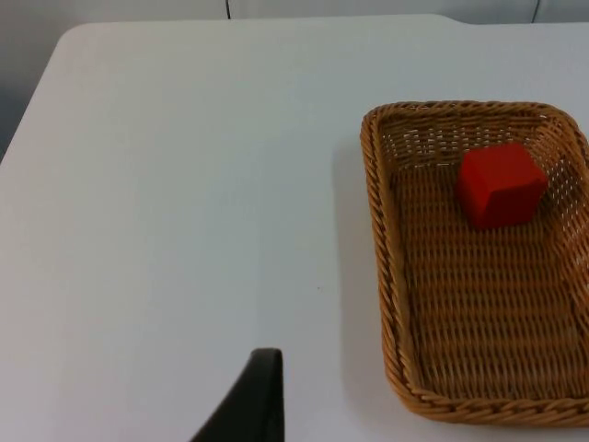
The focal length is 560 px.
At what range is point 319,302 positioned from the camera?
0.458 metres

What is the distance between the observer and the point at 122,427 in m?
0.395

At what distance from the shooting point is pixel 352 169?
1.822 ft

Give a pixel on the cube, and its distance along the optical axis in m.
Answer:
[499,184], 0.451 m

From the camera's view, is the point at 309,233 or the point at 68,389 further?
the point at 309,233

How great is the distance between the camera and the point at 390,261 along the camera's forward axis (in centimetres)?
40.9

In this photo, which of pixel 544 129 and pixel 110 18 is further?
pixel 110 18

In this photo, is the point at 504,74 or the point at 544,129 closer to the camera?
the point at 544,129

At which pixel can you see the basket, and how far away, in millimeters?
(377, 231), 429 millimeters

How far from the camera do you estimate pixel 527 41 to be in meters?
0.695

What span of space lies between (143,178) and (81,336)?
0.570ft

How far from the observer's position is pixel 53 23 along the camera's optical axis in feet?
2.399

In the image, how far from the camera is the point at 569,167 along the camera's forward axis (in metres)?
0.489

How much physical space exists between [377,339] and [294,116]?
0.906 feet

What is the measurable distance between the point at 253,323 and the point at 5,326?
195mm

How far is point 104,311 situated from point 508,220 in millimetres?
343

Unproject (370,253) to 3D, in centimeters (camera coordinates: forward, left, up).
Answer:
(48.9, -6.3, -2.0)

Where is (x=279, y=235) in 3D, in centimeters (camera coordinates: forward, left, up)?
(50.3, 1.7, -0.4)

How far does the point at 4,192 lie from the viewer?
540 millimetres
